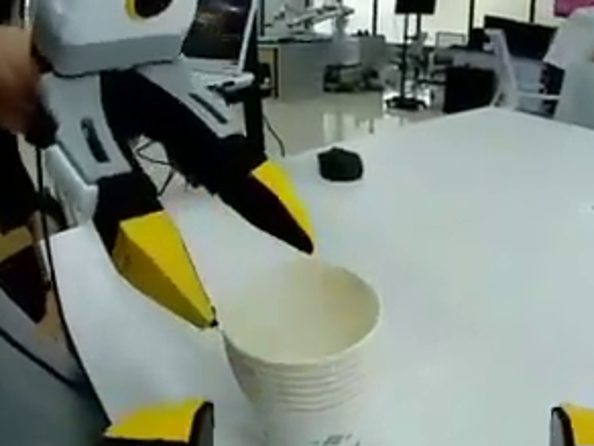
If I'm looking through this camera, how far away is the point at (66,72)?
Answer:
It's roughly 168 mm from the lens.
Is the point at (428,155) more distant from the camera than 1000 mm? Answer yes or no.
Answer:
no
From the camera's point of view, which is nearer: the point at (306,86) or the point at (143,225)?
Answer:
The point at (143,225) is the nearer one.
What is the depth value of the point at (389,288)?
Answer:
I'd estimate 386 mm.
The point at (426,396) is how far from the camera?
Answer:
Depth: 266 mm.
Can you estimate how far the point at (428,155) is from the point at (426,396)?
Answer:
Around 548 mm, point to point.
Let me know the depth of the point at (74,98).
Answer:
170 mm.
